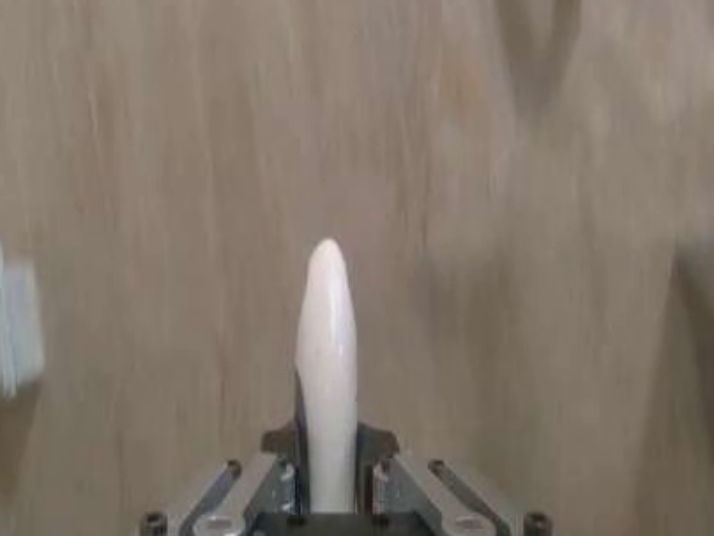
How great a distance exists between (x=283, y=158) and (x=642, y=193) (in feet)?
0.825

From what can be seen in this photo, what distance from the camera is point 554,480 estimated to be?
1.307 feet

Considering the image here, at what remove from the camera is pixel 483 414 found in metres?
0.408

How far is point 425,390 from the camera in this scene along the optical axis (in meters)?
0.415

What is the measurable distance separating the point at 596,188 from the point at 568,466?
0.142 metres

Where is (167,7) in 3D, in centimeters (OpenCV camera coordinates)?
(-16.1, -16.4, 46.2)

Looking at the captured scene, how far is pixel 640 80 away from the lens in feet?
1.282

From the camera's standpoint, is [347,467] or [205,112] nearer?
[347,467]

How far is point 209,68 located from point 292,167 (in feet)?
0.315

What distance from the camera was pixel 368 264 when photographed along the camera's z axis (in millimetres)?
425

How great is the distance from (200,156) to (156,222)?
0.185 feet

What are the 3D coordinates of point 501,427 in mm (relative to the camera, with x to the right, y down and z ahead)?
(98, 83, 405)

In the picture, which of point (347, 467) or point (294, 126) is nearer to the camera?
point (347, 467)

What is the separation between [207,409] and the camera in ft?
1.469

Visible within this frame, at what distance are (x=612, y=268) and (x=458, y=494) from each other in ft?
0.930

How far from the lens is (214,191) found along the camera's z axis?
450mm

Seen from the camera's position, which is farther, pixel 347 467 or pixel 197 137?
pixel 197 137

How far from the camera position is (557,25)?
40.1 centimetres

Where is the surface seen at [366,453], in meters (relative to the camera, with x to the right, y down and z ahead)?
(0.002, 0.043, 0.178)

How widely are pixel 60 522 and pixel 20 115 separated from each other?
27.7 centimetres

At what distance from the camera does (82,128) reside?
475mm
